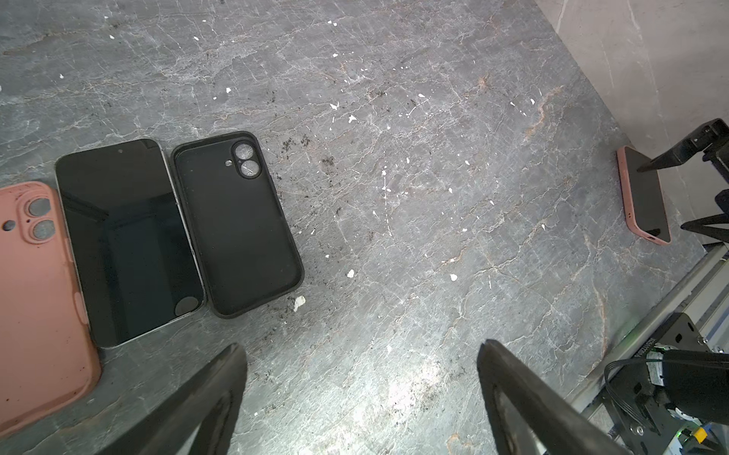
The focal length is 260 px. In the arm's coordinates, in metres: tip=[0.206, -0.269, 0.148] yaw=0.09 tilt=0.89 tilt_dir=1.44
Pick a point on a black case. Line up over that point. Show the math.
Black case: at (249, 259)
Spot straight below the gripper: (317, 345)
Gap right in the picture ≈ -0.064 m
Gap up in the picture ≈ 0.064 m
Picture right, in the arm's axes = (cos(yaw), sin(yaw)) = (cos(0.09), sin(0.09)) = (0.996, 0.090)
Picture up, in the arm's axes = (-sin(yaw), cos(yaw)) = (-0.090, 0.996)
Move = gap right × picture right + gap up × picture up = -0.064 × (0.996, 0.090) + 0.064 × (-0.090, 0.996) = (-0.070, 0.058) m
Target = tip + move = (0.206, -0.269) + (-0.070, 0.058) = (0.136, -0.211) m
Distance to move = √((-0.070)² + 0.058²) = 0.091 m
Already lined up (within 0.02 m)? 0.091 ≥ 0.02, so no
